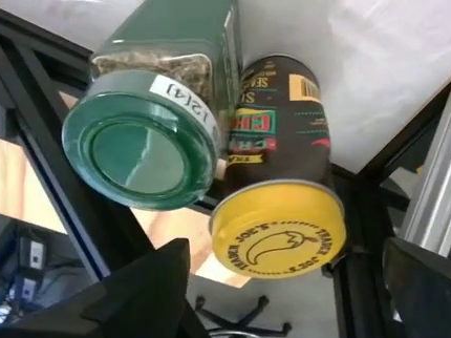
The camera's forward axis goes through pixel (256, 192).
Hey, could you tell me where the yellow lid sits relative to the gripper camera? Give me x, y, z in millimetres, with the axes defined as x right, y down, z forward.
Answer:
7, 11, 112
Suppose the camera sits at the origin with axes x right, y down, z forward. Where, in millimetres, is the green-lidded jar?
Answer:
-31, -19, 97
